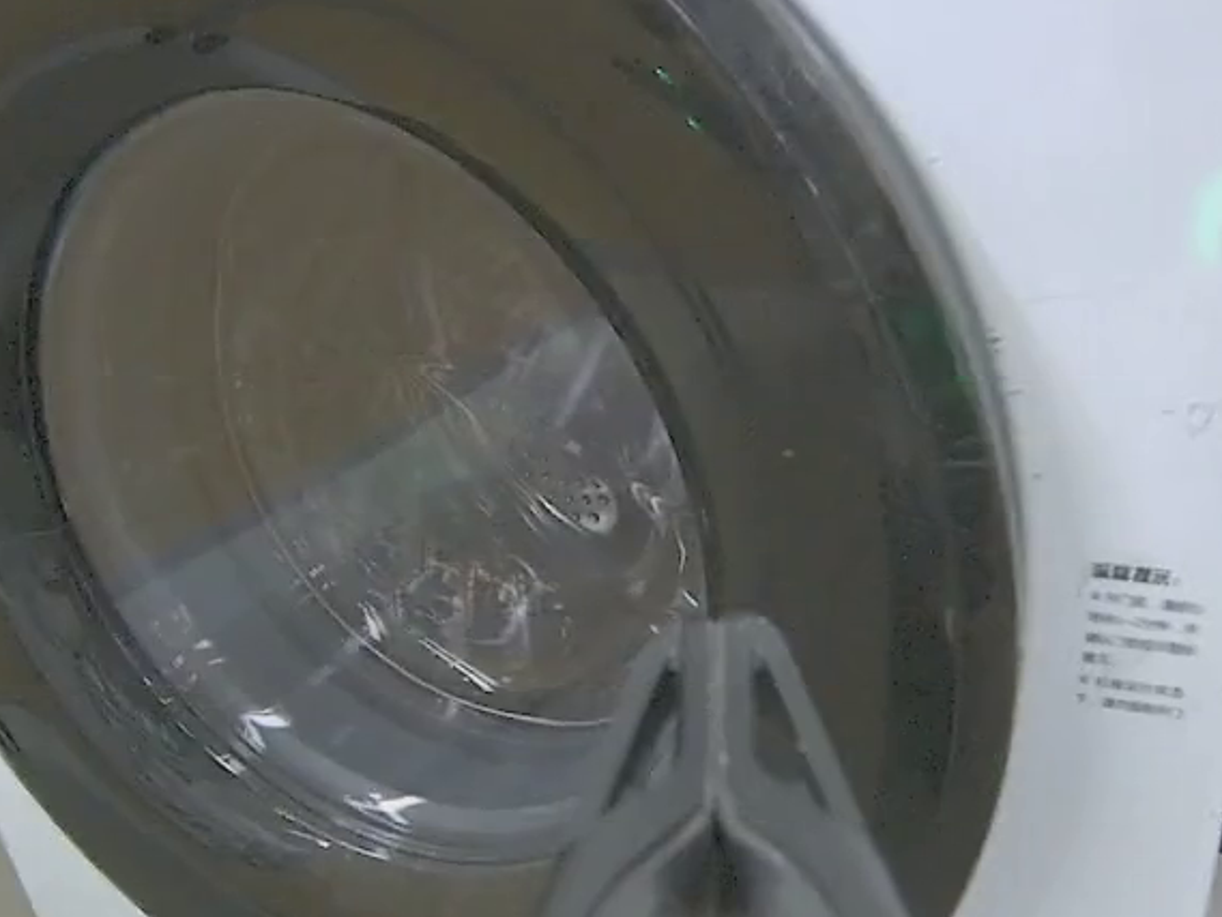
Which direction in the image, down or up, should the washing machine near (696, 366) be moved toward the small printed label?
down
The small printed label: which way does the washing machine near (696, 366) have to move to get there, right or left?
right
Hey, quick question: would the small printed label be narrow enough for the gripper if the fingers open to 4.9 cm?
yep
